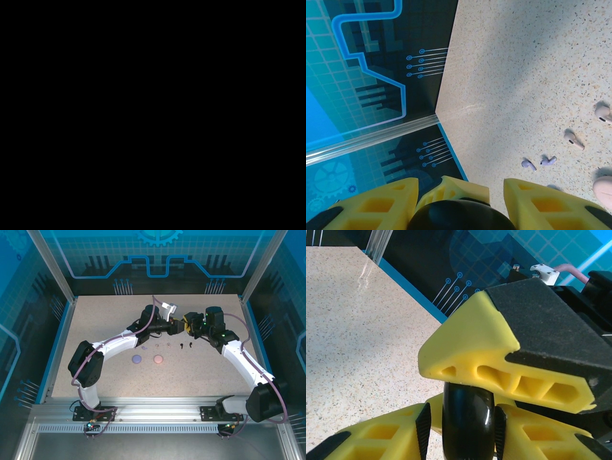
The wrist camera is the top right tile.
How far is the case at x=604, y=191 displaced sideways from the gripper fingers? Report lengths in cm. right by 19.7 centimeters
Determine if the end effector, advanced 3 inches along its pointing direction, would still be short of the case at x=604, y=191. yes
